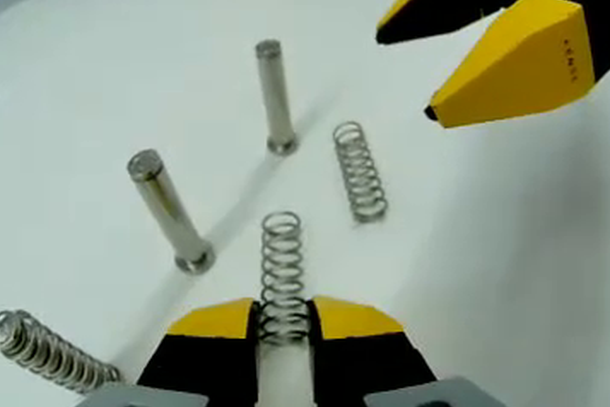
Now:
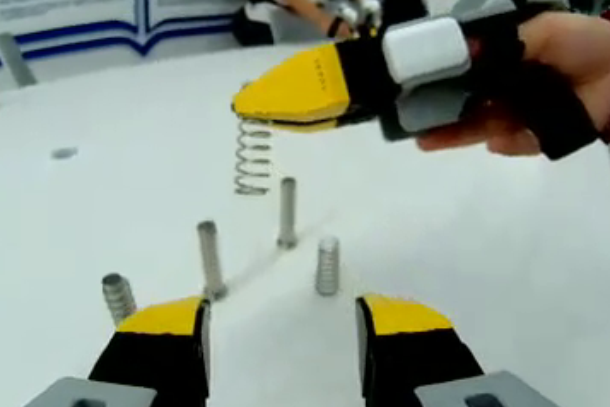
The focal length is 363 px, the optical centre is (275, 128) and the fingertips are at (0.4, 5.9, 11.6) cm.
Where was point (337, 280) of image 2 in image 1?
[378, 190]
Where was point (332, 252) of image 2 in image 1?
[356, 144]
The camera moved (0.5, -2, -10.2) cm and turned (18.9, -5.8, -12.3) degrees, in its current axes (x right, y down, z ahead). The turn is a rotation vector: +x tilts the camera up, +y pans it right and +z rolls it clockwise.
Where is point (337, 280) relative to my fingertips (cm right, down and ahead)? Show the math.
Match in image 1: (378, 190)
Lens distortion: too large to triangulate
Depth: about 23.4 cm
Right of the camera: about 4.3 cm
Down from the camera: about 10.5 cm
From the fingertips = (right, down, depth) - fingertips = (4.3, 10.5, 23.4) - (0.4, 5.9, 11.6) = (3.9, 4.6, 11.8) cm
Between the fingers? no
